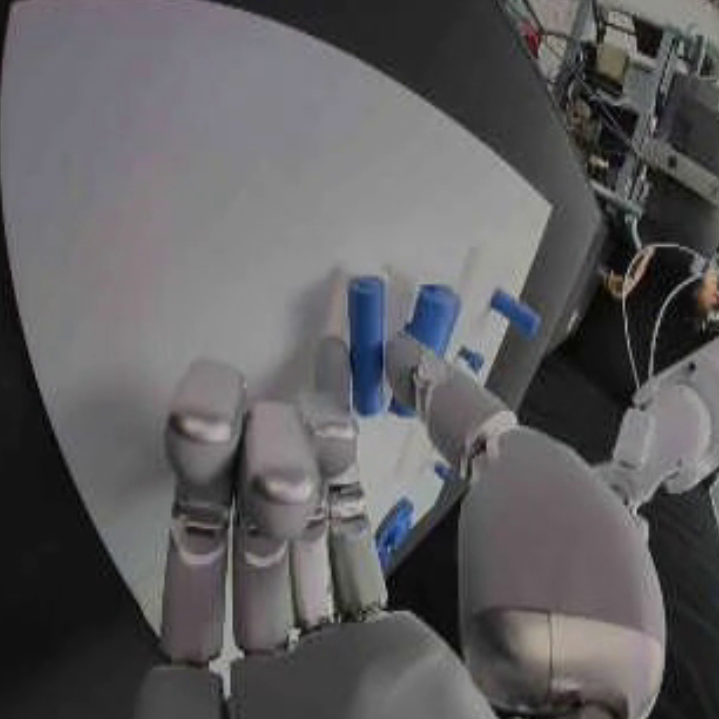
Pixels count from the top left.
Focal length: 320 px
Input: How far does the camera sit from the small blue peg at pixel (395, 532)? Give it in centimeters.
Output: 32.1
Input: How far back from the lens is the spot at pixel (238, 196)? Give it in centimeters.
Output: 9.5
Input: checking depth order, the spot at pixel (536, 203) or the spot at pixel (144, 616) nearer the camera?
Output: spot at pixel (144, 616)
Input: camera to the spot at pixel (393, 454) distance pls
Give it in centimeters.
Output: 26.0
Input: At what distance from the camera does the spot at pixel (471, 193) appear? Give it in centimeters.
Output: 18.0
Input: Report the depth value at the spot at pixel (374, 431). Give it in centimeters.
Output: 21.8
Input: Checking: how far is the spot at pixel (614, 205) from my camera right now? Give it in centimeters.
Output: 96.5
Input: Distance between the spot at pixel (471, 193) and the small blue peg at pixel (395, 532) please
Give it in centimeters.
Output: 27.5
